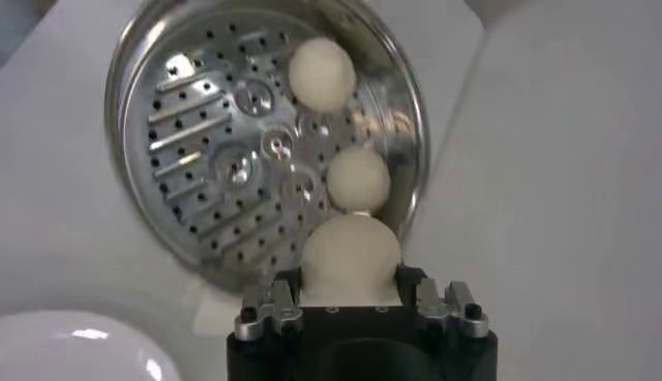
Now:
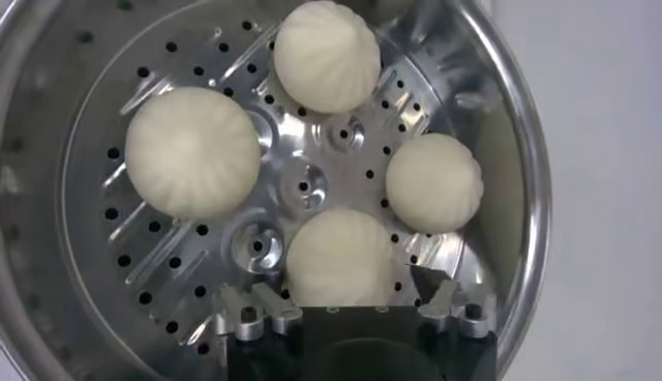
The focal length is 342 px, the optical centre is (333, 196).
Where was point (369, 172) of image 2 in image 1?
[321, 156]
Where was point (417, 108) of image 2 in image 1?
[368, 132]
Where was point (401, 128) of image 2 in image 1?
[353, 140]
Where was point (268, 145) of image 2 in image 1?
[267, 109]
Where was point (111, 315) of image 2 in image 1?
[131, 162]
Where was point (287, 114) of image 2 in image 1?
[284, 97]
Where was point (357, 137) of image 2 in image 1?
[323, 131]
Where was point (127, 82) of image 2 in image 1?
[198, 35]
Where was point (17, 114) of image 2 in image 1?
[145, 26]
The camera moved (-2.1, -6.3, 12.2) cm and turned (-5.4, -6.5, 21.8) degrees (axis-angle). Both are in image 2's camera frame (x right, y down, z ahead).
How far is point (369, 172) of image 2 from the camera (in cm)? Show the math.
In image 1: (321, 156)
Lens distortion: small
With the camera's turn undone = (321, 156) rotated by (5.4, 6.5, -21.8) degrees = (339, 124)
Parallax in y = 124 - 172 = -48 px
Pixels from centre = 124 - 196 = -72 px
Depth = (focal length * move down - pixels from centre * move ahead) / parallax = (342 * (-6.3) - (-72) * 12.2) / (-48) = (-2154.6 - (-878.4)) / (-48) = -1276.2 / (-48) = 26.6 cm
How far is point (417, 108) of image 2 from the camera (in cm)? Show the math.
In image 1: (368, 132)
Lens distortion: small
With the camera's turn undone = (368, 132) rotated by (5.4, 6.5, -21.8) degrees = (374, 81)
Parallax in x = 374 - 417 = -43 px
Pixels from centre = 374 - 333 = 41 px
Depth = (focal length * move right - pixels from centre * move ahead) / parallax = (342 * (-2.1) - 41 * 12.2) / (-43) = (-718.2 - 500.2) / (-43) = -1218.4 / (-43) = 28.3 cm
